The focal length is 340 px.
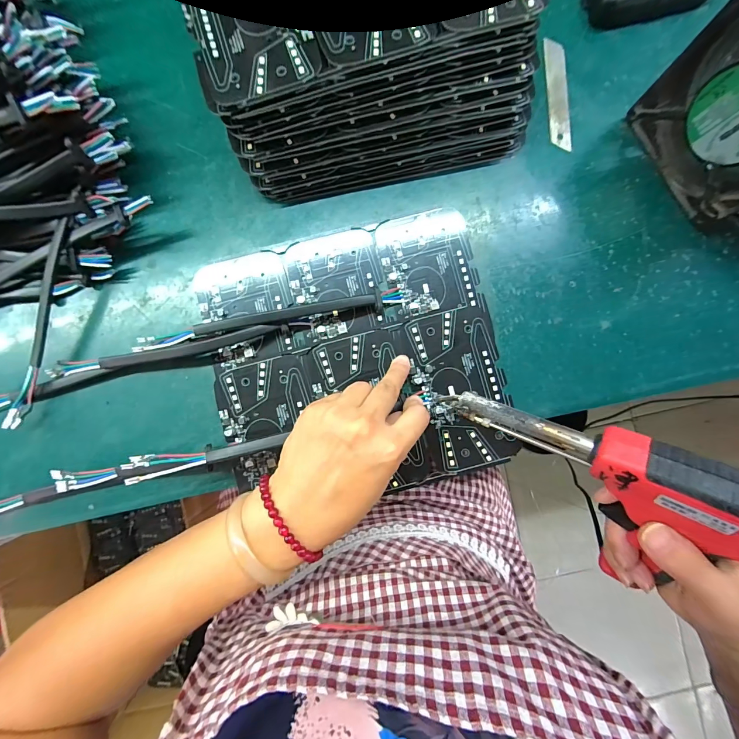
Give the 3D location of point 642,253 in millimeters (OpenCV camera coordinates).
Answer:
(235, -100, 286)

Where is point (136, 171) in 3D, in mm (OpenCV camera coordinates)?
(-204, -174, 295)

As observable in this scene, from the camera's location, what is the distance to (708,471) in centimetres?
17.1

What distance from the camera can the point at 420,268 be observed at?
0.945 feet

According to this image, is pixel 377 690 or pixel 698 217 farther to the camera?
pixel 698 217

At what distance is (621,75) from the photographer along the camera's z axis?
0.291 metres

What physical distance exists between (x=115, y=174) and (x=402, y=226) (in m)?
0.251

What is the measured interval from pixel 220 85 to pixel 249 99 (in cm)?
2.3

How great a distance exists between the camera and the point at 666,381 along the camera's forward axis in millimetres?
279

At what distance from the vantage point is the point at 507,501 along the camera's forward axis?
18.51 inches

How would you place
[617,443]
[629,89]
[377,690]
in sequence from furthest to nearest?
[629,89] → [617,443] → [377,690]

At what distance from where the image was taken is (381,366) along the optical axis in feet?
0.926

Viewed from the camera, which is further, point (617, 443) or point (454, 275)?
point (454, 275)

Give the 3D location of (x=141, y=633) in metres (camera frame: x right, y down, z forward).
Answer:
(-0.138, 0.160, 0.206)

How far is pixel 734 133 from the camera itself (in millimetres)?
230

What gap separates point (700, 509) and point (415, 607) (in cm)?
20.4

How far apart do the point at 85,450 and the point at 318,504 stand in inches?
8.69

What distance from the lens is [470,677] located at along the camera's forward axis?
180mm

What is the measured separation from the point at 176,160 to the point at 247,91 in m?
0.119

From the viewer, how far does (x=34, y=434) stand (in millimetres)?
281

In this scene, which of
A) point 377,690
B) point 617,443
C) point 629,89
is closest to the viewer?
point 377,690

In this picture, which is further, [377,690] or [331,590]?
[331,590]

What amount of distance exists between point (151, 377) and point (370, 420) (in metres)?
0.203
